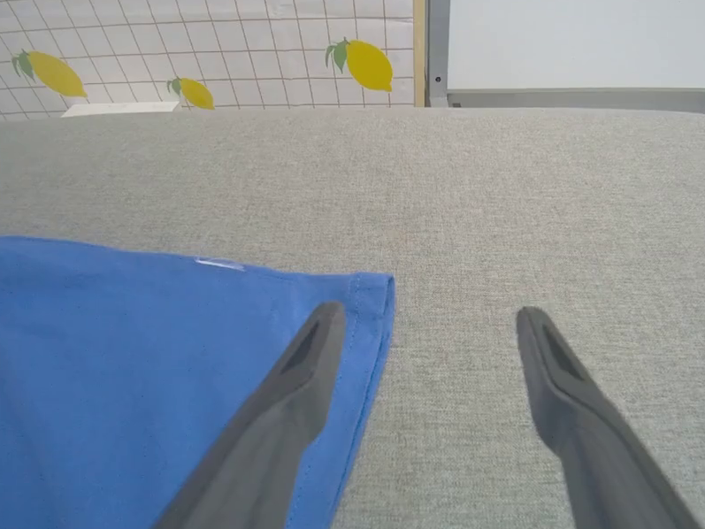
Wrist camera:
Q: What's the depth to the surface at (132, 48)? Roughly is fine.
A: 76cm
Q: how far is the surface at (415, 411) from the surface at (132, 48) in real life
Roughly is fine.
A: 82cm
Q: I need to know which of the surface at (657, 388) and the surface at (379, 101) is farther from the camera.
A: the surface at (379, 101)
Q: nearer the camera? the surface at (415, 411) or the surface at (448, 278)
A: the surface at (415, 411)
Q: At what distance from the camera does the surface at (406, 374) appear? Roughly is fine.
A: 17cm
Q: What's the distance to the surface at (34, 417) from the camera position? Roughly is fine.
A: 17cm
